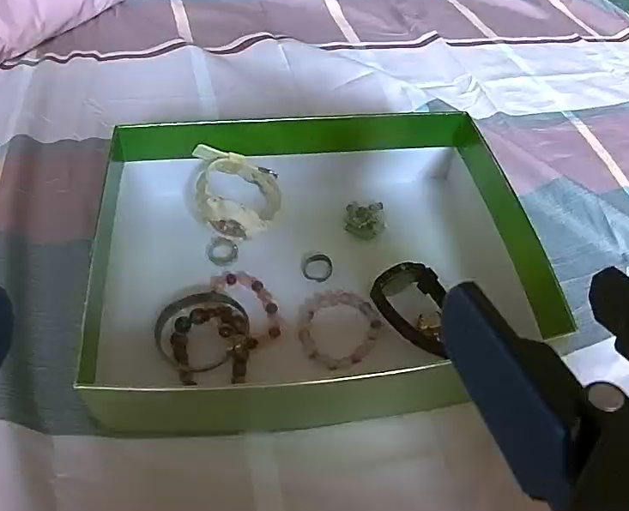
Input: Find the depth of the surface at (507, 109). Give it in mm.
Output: 533 millimetres
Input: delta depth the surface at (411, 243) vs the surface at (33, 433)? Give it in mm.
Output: 132 millimetres
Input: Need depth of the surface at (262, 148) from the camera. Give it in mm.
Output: 388 millimetres
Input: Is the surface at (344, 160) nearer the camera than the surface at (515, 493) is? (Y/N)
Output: N
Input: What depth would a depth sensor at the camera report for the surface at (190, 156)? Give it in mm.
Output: 383 millimetres
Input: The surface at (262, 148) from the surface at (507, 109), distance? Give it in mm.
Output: 299 millimetres
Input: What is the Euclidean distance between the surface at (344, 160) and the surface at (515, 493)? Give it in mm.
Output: 278 millimetres
